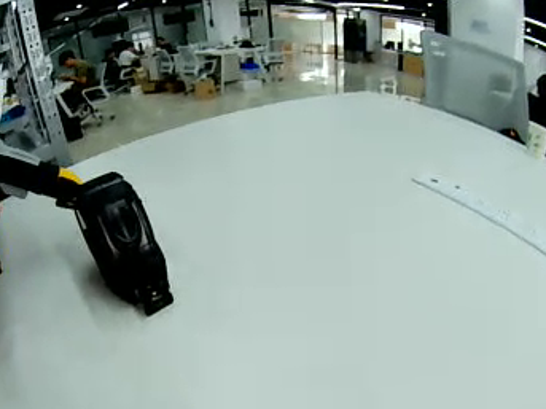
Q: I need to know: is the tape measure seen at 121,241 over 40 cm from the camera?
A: No.
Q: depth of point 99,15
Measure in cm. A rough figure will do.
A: 510 cm.
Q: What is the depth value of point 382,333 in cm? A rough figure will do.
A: 21 cm.
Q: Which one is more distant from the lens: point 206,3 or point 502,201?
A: Point 206,3.
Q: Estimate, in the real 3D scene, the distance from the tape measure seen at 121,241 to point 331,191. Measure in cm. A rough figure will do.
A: 24 cm.
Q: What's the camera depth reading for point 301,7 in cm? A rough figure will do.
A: 562 cm.
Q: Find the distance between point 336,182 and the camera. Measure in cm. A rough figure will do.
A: 40 cm.
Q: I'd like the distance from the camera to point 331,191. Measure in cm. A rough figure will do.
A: 38 cm.
